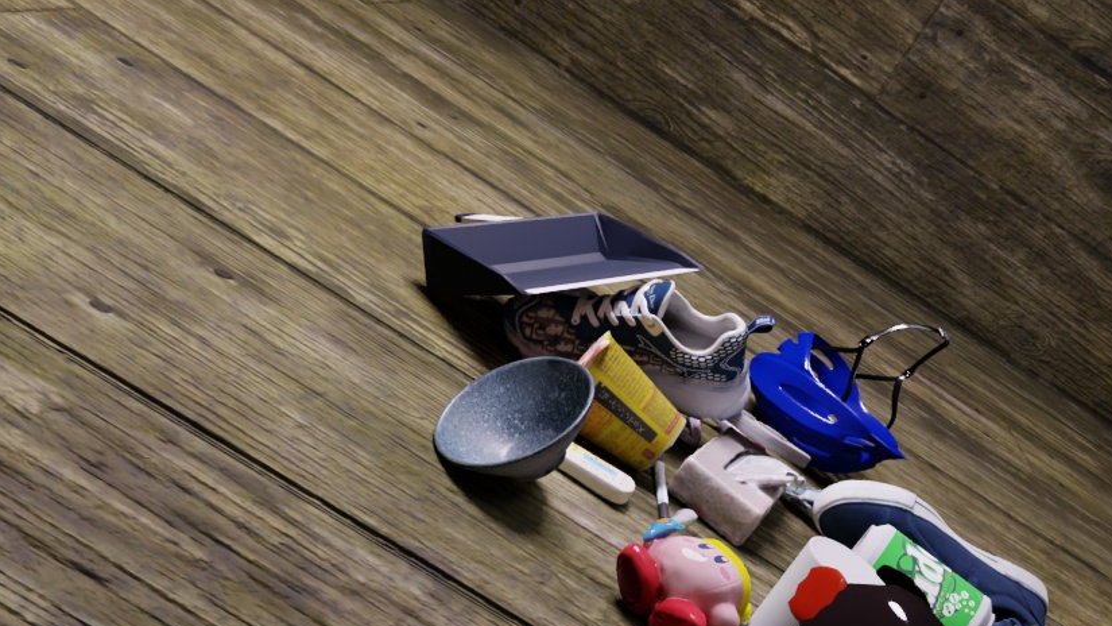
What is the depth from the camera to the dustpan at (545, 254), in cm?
130.3
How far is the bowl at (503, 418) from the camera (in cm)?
100.9
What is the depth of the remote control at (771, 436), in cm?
134.8
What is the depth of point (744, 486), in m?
1.204
